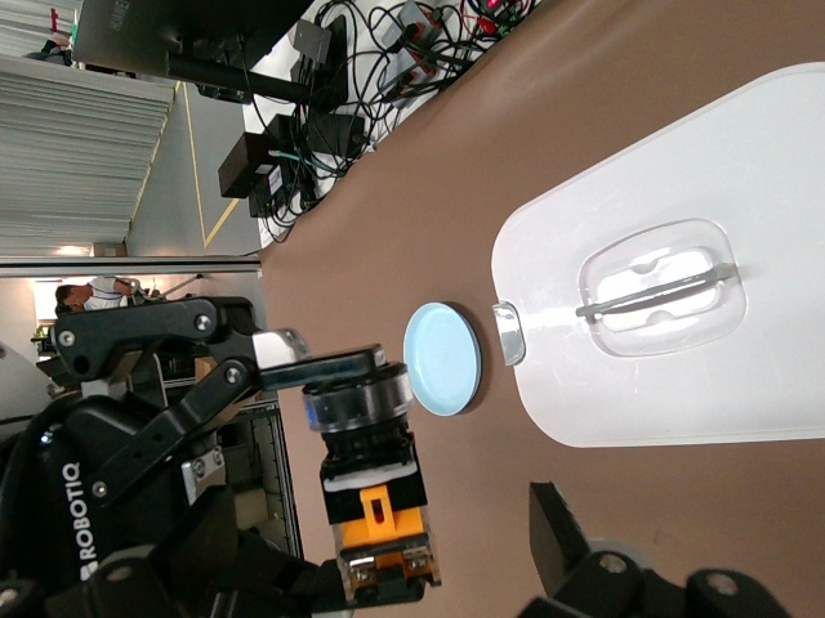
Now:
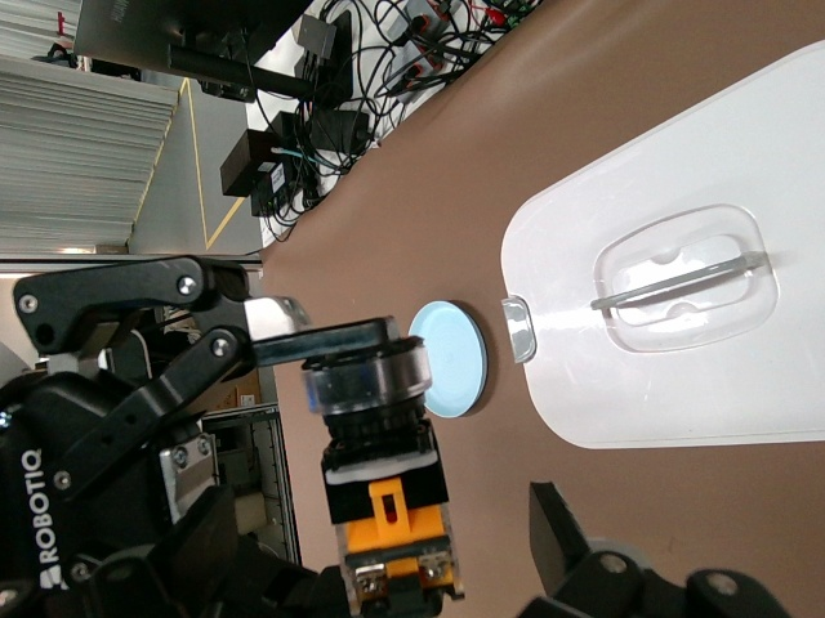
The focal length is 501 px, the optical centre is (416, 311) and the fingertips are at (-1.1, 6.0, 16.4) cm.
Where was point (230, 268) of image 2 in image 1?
[239, 303]
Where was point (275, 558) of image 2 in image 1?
[277, 552]
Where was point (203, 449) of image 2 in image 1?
[217, 460]
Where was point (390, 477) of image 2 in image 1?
[378, 485]
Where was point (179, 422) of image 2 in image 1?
[197, 438]
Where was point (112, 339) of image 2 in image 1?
[136, 364]
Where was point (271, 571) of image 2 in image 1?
[278, 563]
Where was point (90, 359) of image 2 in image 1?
[118, 383]
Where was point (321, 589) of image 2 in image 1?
[321, 579]
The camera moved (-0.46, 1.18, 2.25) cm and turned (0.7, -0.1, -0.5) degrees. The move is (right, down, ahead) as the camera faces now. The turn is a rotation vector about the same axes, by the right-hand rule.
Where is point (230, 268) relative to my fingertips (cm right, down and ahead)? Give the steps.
Match in image 1: (239, 303)
Lens distortion: small
Corrected for the turn = (239, 303) rotated by (-0.7, 0.1, 0.5) degrees = (240, 308)
Parallax in y = 308 - 268 = 40 px
Pixels from centre = 308 - 311 = -3 px
Depth = (focal length × move down - pixels from centre × move ahead) / parallax = (501 × 1.18 - (-3) × 2.25) / 40 = (591.18 - (-6.75)) / 40 = 597.93 / 40 = 14.9 cm
Right of the camera = (x - centre x) × depth / focal length = (230 - 416) × 14.9 / 501 = -5.5 cm
Down from the camera = (y - centre y) × depth / focal length = (268 - 311) × 14.9 / 501 = -1.3 cm
Offset = (right, down, depth) - fingertips = (-5.5, -1.3, 14.9) - (-1.1, 6.0, 16.4) = (-4.4, -7.3, -1.5) cm
Between the fingers? no
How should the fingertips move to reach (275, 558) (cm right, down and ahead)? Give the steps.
Match in image 1: (277, 552)
Lens distortion: small
Corrected for the turn = (277, 552) rotated by (-0.7, 0.1, 0.5) degrees = (275, 558)
Parallax in x = 275 - 275 = 0 px, too small to triangulate
Depth by eye ≈ 16.2 cm
Right of the camera = (x - centre x) × depth / focal length = (275 - 416) × 16.2 / 501 = -4.6 cm
Down from the camera = (y - centre y) × depth / focal length = (558 - 311) × 16.2 / 501 = 8.0 cm
Offset = (right, down, depth) - fingertips = (-4.6, 8.0, 16.2) - (-1.1, 6.0, 16.4) = (-3.5, 2.0, -0.2) cm
Between the fingers? no
